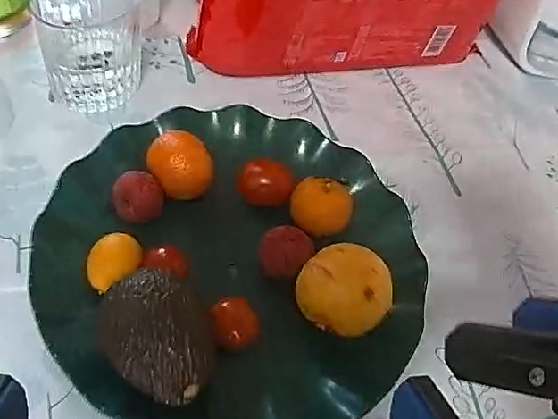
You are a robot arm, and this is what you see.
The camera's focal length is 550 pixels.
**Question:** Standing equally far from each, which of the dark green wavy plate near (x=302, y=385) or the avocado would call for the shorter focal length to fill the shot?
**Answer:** the dark green wavy plate

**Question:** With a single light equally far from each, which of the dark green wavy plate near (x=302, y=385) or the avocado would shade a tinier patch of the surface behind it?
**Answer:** the avocado

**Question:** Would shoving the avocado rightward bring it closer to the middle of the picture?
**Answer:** yes

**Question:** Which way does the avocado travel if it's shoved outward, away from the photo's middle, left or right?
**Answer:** left

